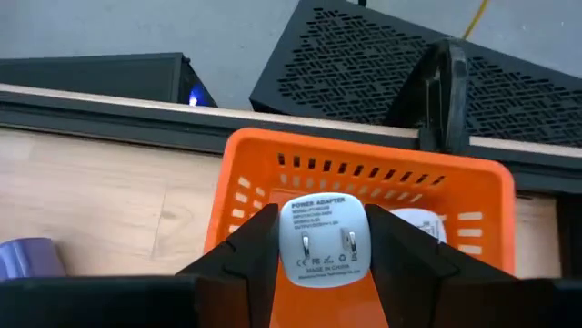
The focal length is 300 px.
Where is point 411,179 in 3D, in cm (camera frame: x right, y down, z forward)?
(5.3, 0.6, 13.1)

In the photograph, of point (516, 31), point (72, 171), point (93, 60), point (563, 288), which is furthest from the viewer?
point (516, 31)

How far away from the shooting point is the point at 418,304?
0.219 feet

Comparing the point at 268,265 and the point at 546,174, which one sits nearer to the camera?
the point at 268,265

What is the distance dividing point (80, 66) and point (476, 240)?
0.762 m

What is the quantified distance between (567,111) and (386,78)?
0.974 ft

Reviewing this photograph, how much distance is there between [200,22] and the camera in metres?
1.164

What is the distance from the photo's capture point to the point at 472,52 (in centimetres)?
50.3

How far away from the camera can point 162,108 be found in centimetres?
17.3

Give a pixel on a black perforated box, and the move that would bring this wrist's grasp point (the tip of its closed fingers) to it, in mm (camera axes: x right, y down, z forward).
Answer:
(365, 63), offset (108, -185, 370)

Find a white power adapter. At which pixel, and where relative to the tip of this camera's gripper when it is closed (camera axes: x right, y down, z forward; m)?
(325, 239), offset (0.000, 0.004, -0.018)

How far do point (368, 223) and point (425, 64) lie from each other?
0.382 feet

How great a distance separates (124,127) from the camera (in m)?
0.170

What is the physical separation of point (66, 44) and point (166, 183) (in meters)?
1.382

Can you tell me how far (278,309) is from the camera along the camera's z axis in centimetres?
15.6

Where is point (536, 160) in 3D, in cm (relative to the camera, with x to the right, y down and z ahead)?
(12.6, -0.2, 15.0)

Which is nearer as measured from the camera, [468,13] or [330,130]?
[330,130]

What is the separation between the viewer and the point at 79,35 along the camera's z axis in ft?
3.857

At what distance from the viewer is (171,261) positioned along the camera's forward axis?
167mm
